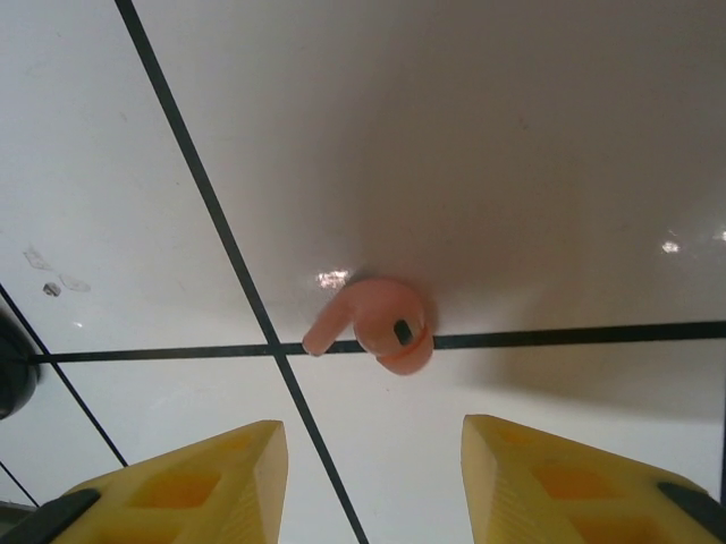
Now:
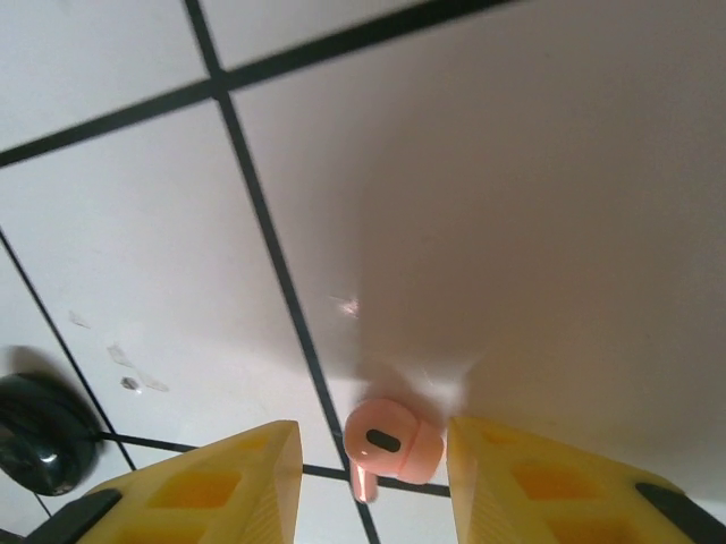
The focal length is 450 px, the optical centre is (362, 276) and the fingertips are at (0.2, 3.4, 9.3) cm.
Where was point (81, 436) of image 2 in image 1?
[11, 358]
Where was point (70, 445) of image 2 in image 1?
[1, 367]
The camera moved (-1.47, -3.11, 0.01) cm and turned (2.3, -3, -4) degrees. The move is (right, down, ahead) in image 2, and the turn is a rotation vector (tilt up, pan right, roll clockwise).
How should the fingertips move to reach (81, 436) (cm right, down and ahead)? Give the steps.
Same point in image 1: (11, 358)
Lens distortion: small
With the camera's turn undone = (11, 358) rotated by (-2.3, 3, 4) degrees = (40, 350)
Shift in y = 350 − 436 = -86 px
Pixels from centre = 350 − 276 = 74 px
Depth = (focal length × move down − pixels from centre × move ahead) / shift = (450 × (-3.11) − 74 × 0.01) / (-86) = (-1399.5 − 0.74) / (-86) = -1400.24 / (-86) = 16.3 cm
Right of the camera ≈ -10.3 cm
Down from the camera ≈ 5.9 cm
Offset = (right, down, depth) − fingertips = (-10.3, 5.9, 16.3) − (0.2, 3.4, 9.3) = (-10.5, 2.5, 7.0) cm
Is that point where the fingertips would close? no
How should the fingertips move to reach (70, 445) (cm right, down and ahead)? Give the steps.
Same point in image 1: (1, 367)
Lens distortion: small
With the camera's turn undone = (1, 367) rotated by (-2.3, 3, 4) degrees = (30, 358)
Shift in y = 358 − 445 = -87 px
Pixels from centre = 358 − 276 = 82 px
Depth = (focal length × move down − pixels from centre × move ahead) / shift = (450 × (-3.11) − 82 × 0.01) / (-87) = (-1399.5 − 0.82) / (-87) = -1400.32 / (-87) = 16.1 cm
Right of the camera ≈ -10.6 cm
Down from the camera ≈ 6.1 cm
Offset = (right, down, depth) − fingertips = (-10.6, 6.1, 16.1) − (0.2, 3.4, 9.3) = (-10.8, 2.7, 6.8) cm
Is that point where the fingertips would close? no
